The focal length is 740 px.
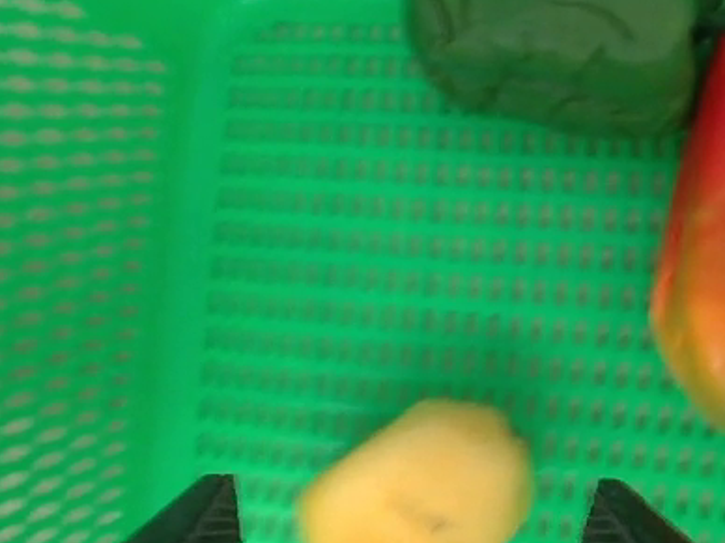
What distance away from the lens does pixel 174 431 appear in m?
0.24

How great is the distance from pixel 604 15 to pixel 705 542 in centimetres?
15.2

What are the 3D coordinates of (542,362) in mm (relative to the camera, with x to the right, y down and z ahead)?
(56, 28, 224)

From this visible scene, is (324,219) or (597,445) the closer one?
(597,445)

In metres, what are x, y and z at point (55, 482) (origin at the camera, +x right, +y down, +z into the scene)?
(-0.085, 0.058, 0.208)

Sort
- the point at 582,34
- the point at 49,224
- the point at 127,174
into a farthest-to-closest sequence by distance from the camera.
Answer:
the point at 127,174, the point at 49,224, the point at 582,34

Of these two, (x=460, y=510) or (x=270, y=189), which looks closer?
(x=460, y=510)

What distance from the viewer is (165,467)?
0.798 feet

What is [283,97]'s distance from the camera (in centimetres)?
25.0

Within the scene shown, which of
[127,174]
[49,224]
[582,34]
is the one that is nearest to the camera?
[582,34]

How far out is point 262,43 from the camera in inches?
9.96

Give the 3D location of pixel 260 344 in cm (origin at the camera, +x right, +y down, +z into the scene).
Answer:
(-3.3, 2.4, 24.5)

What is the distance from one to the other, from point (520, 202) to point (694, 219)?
60mm

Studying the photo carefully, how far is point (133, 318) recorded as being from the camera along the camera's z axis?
23.2 cm

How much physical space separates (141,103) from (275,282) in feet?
0.23

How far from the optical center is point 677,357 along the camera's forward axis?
0.600 ft

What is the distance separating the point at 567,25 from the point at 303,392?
0.14 meters

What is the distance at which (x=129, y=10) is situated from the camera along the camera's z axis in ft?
0.74

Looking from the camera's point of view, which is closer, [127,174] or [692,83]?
[692,83]

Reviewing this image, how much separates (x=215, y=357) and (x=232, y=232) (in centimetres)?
4.2

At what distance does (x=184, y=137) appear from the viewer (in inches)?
9.91

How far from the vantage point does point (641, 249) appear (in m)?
0.22
